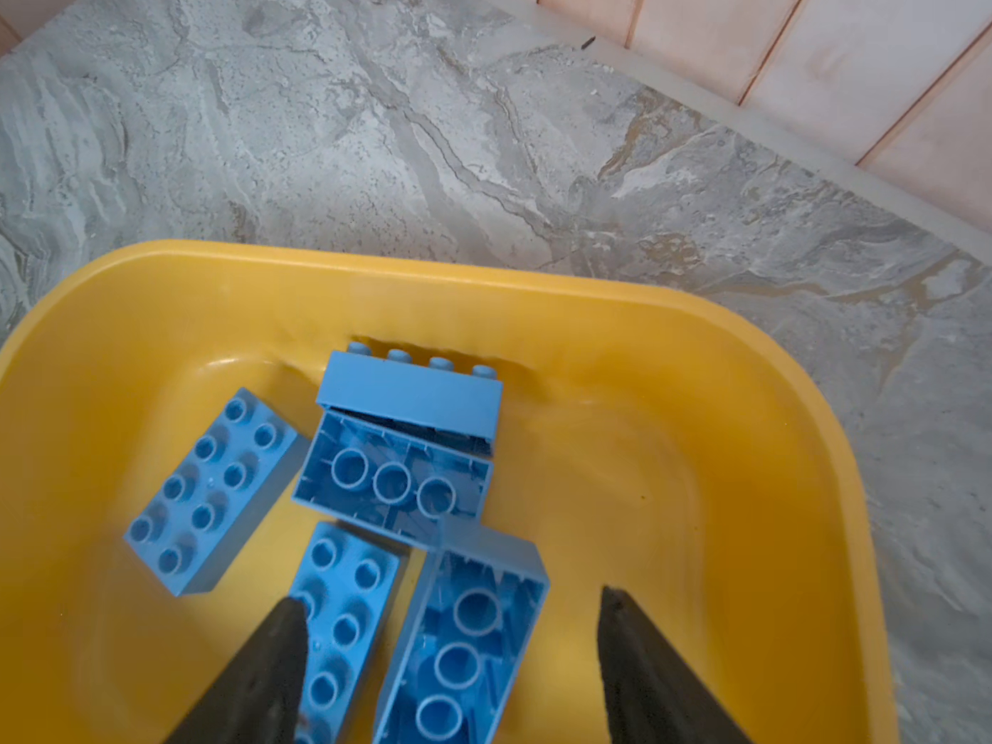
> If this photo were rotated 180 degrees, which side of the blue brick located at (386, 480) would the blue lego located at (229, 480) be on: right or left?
right
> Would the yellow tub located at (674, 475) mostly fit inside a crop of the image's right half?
yes
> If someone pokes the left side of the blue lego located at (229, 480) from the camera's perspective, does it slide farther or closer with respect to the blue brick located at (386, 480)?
closer
